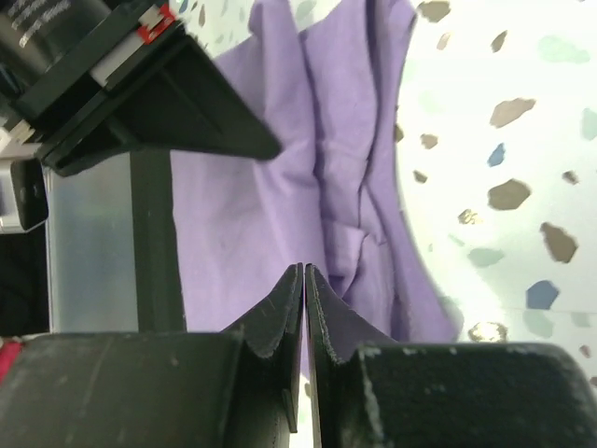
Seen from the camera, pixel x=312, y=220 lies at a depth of 0.23 m.
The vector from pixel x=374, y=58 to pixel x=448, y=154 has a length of 0.08 m.
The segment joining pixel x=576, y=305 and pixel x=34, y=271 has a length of 1.01 m.
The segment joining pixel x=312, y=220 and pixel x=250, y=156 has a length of 0.05 m.
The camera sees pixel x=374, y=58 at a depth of 0.23 m.
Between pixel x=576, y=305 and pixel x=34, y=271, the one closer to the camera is pixel x=576, y=305.
